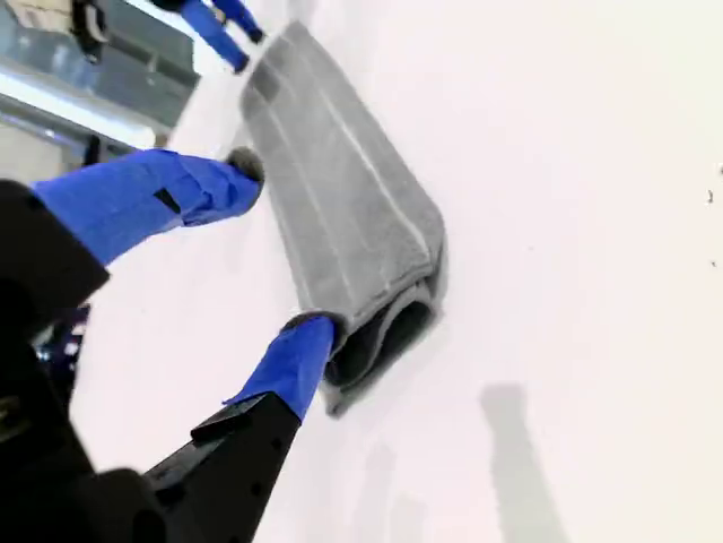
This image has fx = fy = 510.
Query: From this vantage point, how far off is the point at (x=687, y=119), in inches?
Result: 7.1 inches
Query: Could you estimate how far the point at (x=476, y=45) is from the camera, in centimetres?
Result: 29.0 centimetres
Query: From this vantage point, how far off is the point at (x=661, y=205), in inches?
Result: 7.0 inches
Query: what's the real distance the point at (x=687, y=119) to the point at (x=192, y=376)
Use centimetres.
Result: 42.8 centimetres
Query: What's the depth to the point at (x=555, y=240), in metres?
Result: 0.208 metres
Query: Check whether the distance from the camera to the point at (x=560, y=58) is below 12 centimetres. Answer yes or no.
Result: no
